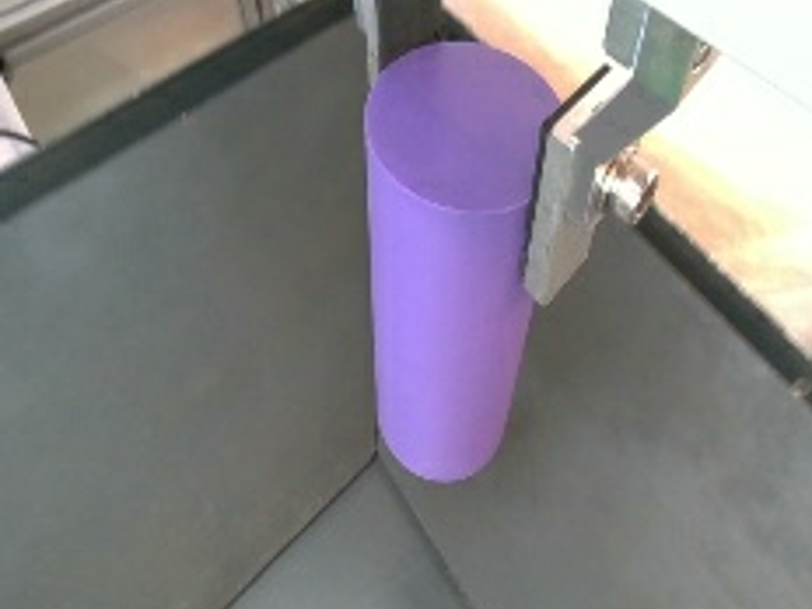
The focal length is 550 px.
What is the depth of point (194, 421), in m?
0.325
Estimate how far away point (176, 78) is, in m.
0.347
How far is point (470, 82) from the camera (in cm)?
14.9
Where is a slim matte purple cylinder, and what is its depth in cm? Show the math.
Location: (453, 127)
Edge pixels: (374, 252), (520, 269)
Size in pixels = sqrt((520 - 374)^2 + (269 - 252)^2) = 147 px
Physical size: about 4.0 cm
Depth = focal length * physical size / size in pixels = 550 * 4.0 / 147 = 15.0 cm
